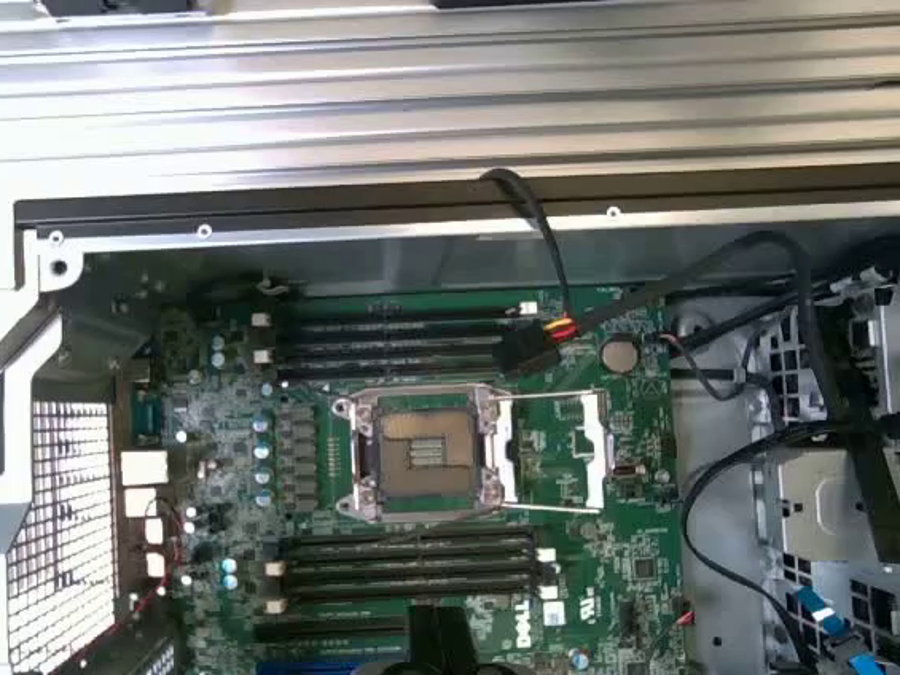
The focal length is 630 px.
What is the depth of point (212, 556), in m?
0.355
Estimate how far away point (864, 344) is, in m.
0.292
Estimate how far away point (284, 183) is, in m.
0.382
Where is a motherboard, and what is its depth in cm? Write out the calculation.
Pixel: (367, 473)
Endpoints: (176, 505), (674, 486)
Apparent span = sqrt((674 - 176)^2 + (505 - 486)^2) = 498 px
Physical span: about 28.4 cm
Distance from the camera = focal length * physical span / apparent span = 630 * 28.4 / 498 = 35.9 cm
